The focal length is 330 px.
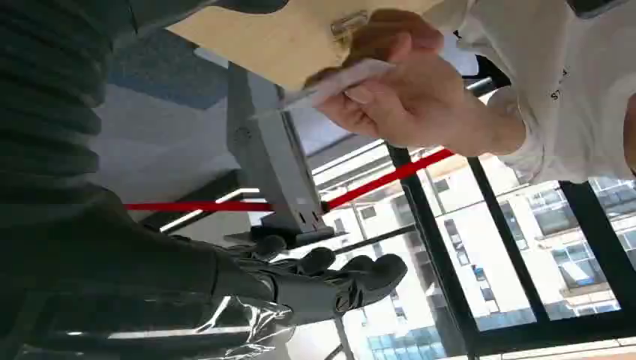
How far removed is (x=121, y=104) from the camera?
169.8cm

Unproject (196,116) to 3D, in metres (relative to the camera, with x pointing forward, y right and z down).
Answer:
(2.074, -0.784, -0.422)

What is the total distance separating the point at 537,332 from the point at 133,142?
11.713 feet

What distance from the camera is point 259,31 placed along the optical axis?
471 mm

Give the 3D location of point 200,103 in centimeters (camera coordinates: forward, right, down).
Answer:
(194.3, -70.8, -47.7)

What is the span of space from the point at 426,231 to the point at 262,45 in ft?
10.212

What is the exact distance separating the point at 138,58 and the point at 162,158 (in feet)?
3.895

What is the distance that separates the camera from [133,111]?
179.1cm

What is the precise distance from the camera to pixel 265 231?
4.310 feet

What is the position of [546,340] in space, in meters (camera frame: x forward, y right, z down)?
(2.773, 1.968, 1.364)

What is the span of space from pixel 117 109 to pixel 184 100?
34.6 cm

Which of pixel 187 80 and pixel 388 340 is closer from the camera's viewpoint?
pixel 187 80

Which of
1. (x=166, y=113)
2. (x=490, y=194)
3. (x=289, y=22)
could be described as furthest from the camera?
(x=490, y=194)

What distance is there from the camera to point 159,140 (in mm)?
2206

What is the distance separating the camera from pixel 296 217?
1.261 metres

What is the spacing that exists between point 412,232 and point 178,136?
2.605 m

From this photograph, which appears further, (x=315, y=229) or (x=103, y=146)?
(x=103, y=146)

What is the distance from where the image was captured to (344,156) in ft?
12.037

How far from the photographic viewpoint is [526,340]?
9.351 ft

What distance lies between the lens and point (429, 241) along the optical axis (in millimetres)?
3274

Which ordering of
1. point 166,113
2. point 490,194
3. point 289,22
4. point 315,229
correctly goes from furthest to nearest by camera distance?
1. point 490,194
2. point 166,113
3. point 315,229
4. point 289,22

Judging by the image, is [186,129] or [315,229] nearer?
[315,229]

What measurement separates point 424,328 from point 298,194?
2.865 meters
